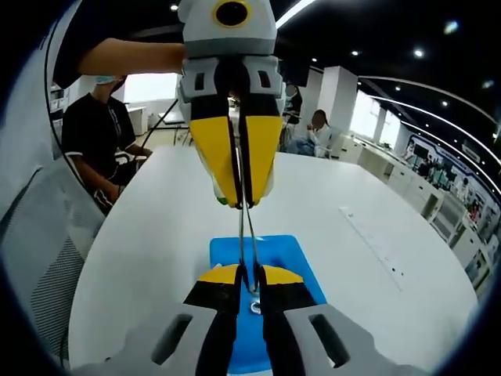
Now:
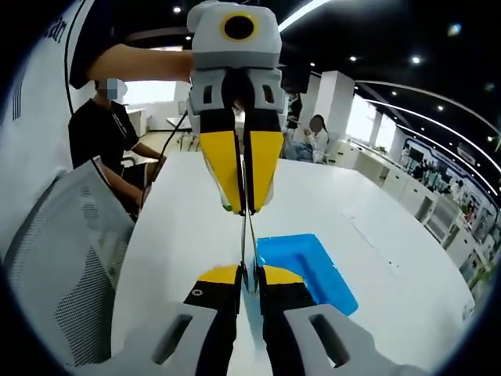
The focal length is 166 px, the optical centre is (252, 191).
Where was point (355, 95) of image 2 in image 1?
[359, 91]
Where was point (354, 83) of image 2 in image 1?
[357, 78]
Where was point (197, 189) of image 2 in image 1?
[175, 183]
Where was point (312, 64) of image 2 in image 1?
[314, 60]
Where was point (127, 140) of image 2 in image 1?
[123, 137]
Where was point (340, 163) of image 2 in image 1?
[343, 159]
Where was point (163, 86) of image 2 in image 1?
[164, 83]
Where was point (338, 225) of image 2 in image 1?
[334, 225]
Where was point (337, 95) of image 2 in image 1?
[340, 91]
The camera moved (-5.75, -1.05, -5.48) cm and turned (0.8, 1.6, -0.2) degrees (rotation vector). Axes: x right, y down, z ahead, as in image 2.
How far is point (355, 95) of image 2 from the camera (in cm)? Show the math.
Same point in image 1: (359, 91)
Lens distortion: too large to triangulate
Depth ≈ 361.2 cm
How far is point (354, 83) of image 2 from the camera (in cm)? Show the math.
Same point in image 1: (357, 78)
Lens distortion: too large to triangulate
Depth ≈ 310.5 cm
